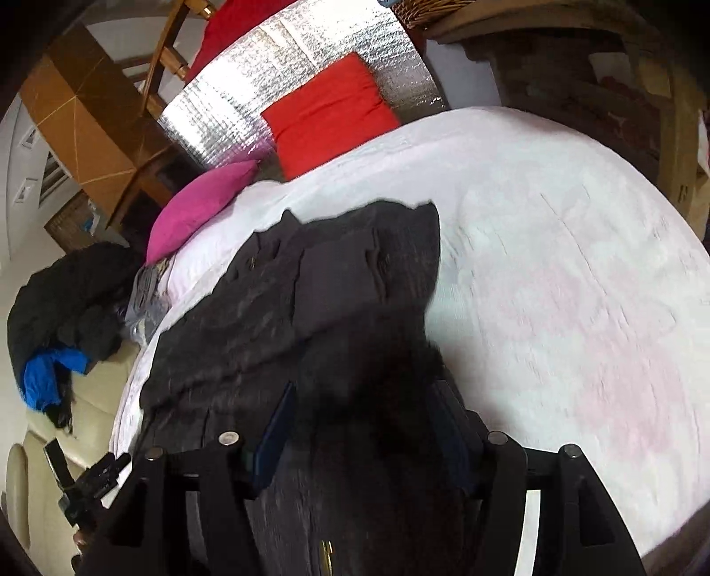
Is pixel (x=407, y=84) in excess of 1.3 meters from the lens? No.
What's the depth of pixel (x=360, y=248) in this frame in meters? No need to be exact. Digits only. 0.22
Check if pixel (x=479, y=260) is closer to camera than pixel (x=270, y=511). No.
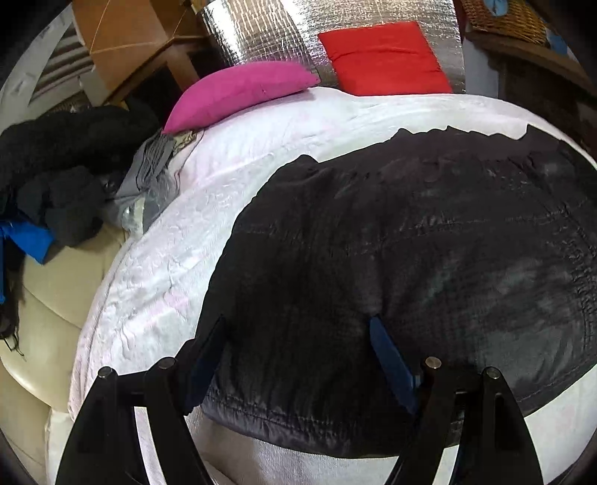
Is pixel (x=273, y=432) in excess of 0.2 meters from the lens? No.
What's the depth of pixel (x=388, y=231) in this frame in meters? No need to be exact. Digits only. 0.13
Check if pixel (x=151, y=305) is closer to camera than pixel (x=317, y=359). No.
